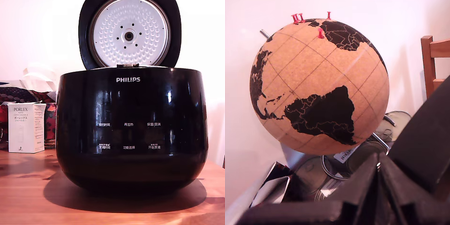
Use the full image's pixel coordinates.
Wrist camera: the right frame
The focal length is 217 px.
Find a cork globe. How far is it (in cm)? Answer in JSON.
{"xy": [317, 85], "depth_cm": 30.2}
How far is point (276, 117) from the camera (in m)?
0.321
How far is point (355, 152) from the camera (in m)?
0.524
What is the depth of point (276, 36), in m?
0.328
